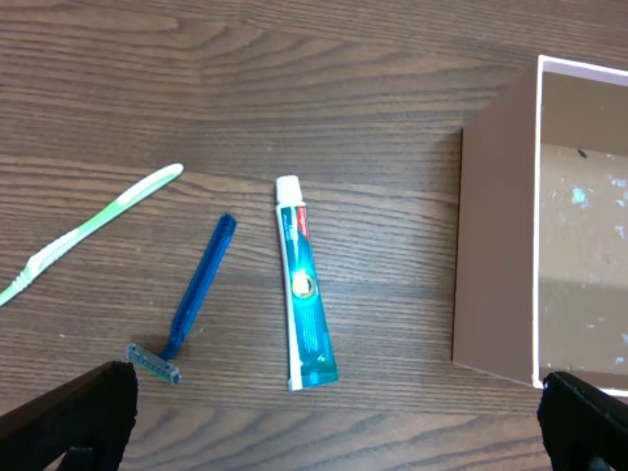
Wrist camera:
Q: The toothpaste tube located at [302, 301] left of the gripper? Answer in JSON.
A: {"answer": true}
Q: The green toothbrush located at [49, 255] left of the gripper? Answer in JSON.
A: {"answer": true}
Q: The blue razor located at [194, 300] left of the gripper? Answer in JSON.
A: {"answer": true}
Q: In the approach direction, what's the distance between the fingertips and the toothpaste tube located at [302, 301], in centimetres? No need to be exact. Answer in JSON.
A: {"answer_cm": 17}
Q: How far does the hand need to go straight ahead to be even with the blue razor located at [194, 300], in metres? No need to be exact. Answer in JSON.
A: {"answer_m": 0.17}
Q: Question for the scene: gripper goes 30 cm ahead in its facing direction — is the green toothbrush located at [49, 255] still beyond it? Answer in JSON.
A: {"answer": false}
